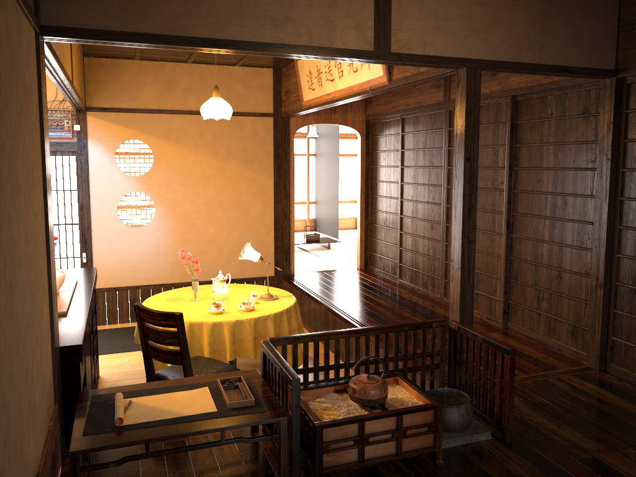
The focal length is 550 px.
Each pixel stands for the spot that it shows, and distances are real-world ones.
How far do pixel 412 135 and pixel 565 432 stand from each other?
386 cm

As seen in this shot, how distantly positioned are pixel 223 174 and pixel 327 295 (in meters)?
1.99

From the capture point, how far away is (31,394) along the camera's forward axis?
1946 millimetres

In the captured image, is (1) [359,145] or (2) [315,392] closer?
(2) [315,392]

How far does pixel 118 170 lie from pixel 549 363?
4.85 m

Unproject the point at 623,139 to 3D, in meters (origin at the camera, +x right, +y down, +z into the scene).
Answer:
(2.03, -0.55, 3.65)

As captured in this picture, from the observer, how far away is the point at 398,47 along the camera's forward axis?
3.08 metres

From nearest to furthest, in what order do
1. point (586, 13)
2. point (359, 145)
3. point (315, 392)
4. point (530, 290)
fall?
1. point (315, 392)
2. point (586, 13)
3. point (530, 290)
4. point (359, 145)

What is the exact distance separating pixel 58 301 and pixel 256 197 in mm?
3548

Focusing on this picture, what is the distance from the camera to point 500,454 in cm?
273

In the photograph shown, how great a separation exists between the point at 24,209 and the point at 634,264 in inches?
140

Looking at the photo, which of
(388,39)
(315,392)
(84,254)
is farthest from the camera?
(84,254)

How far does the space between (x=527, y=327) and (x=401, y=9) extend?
287 centimetres

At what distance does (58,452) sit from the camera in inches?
101

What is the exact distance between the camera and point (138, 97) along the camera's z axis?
6.27 meters

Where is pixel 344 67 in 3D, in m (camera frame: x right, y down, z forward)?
(0.23, -1.36, 4.81)

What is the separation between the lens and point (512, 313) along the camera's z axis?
4.78 m

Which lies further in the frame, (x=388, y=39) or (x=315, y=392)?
(x=388, y=39)

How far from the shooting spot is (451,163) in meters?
5.49

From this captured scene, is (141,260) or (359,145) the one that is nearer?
(141,260)

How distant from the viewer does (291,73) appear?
643 cm

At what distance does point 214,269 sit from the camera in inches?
267

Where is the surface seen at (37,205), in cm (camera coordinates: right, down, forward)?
(-116, -7, 227)
